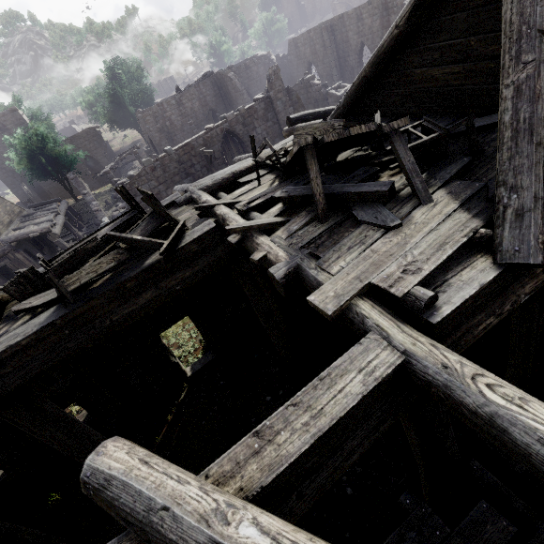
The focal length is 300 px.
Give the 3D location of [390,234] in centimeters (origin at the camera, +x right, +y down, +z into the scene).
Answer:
(141, -46, 353)

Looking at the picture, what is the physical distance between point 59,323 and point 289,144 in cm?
646

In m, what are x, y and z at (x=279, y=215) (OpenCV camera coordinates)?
(0.13, -0.98, 5.10)

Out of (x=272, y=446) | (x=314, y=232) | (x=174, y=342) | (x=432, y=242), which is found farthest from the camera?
(x=174, y=342)

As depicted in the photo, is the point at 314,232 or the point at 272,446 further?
the point at 314,232

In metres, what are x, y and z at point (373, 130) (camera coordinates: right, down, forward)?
(1.37, -1.91, 3.98)

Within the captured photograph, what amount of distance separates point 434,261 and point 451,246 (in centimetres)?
27

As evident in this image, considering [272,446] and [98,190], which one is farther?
[98,190]

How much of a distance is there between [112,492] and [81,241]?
19.9ft

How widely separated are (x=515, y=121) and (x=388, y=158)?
2208 mm

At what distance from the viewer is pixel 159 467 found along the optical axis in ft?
7.22

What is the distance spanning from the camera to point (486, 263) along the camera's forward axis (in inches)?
116

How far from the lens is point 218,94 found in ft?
119

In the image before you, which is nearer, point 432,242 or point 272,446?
point 272,446

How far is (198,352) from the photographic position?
1143cm

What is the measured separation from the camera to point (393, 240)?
11.3 feet

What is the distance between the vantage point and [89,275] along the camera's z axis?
479 cm

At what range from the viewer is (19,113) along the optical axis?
31792mm

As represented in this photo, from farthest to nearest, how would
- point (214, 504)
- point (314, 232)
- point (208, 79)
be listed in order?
point (208, 79), point (314, 232), point (214, 504)

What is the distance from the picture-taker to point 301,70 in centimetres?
3702

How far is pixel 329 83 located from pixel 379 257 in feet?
127

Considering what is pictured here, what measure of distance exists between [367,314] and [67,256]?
6.30 m

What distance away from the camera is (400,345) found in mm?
2601
